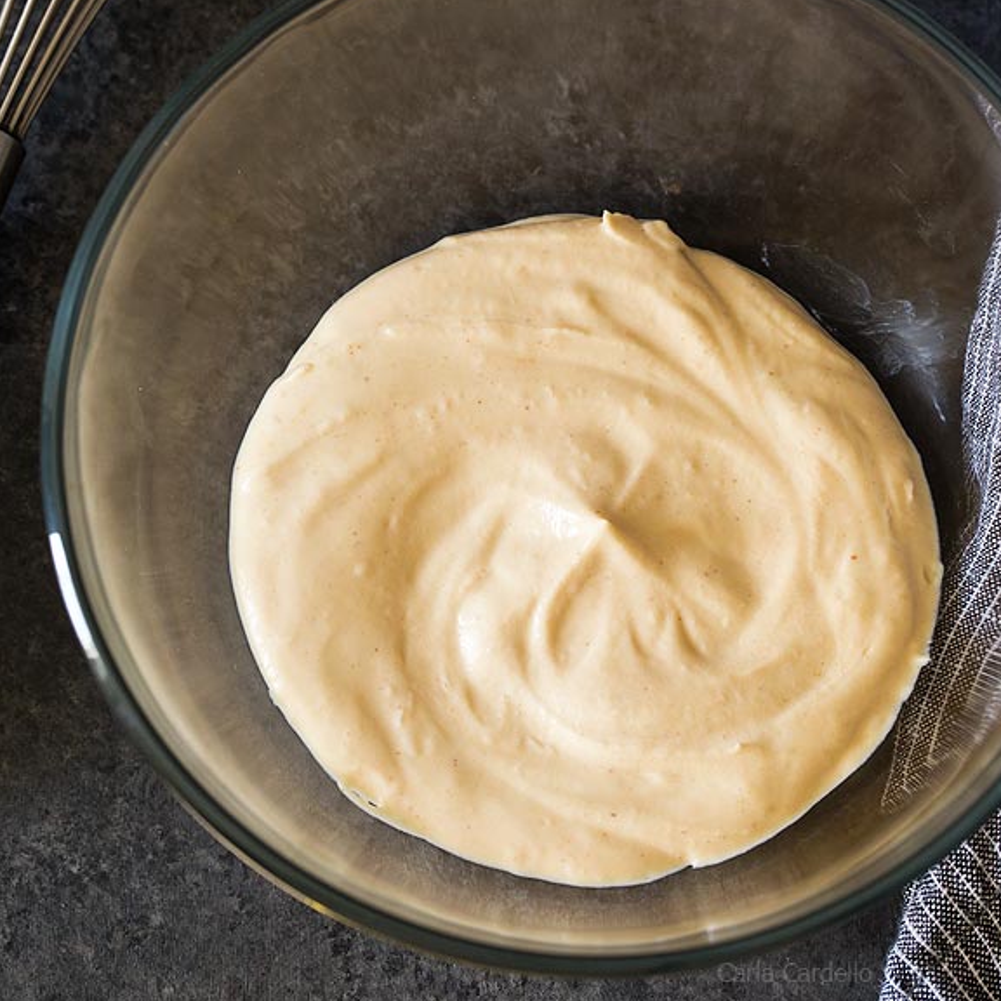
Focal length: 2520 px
* **line length the glass mixing bowl at (496,141) to the beige creamy batter at (581,553):** 96 mm
* **the beige creamy batter at (581,553) width across:** 146 mm
* **depth to the beige creamy batter at (581,553):** 509 mm
* **the glass mixing bowl z distance from camera:** 552 mm
